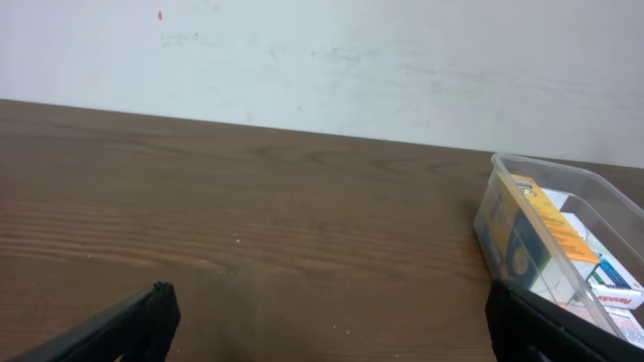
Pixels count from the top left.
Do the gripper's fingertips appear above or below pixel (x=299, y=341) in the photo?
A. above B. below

A.

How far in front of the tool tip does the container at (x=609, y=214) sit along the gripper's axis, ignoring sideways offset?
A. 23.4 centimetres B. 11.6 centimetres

A.

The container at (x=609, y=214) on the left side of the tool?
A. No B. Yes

A.

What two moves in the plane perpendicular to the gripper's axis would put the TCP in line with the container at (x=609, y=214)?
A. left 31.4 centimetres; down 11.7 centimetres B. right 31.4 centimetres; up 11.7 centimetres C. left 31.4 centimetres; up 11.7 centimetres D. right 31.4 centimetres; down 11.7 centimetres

D.

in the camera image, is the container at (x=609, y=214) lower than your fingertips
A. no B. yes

A.

